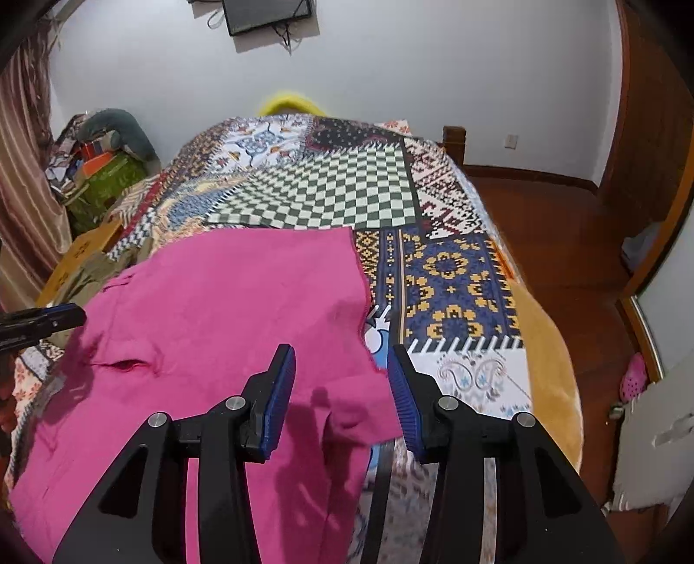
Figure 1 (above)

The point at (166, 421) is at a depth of 6.2 centimetres.
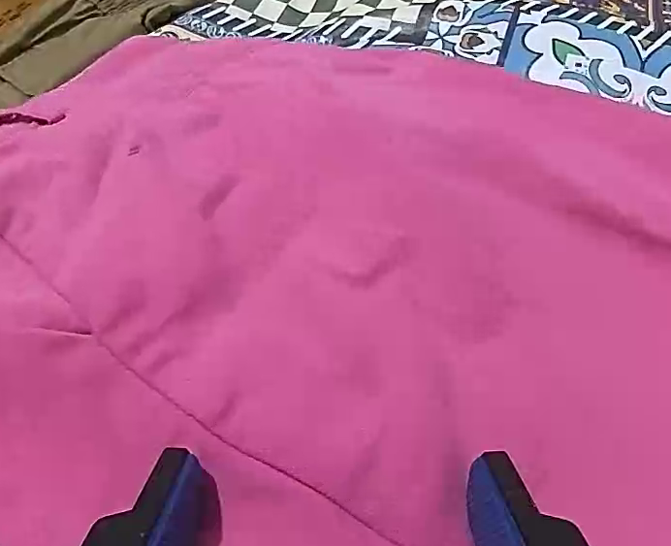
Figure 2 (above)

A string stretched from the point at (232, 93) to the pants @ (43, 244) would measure 8.9 centimetres.
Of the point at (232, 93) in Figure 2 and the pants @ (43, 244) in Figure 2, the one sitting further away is the point at (232, 93) in Figure 2.
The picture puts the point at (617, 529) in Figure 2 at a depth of 10.3 centimetres.
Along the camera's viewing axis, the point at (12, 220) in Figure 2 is 17.1 centimetres out.
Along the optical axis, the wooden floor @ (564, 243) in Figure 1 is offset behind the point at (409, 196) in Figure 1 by 67.1 centimetres.
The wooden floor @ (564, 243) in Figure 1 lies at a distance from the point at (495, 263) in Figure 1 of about 128.4 centimetres.
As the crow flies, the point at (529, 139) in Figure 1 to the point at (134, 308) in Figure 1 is 187.3 centimetres.
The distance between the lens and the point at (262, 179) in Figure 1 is 42.8 centimetres.
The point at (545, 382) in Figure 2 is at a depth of 12.8 centimetres.
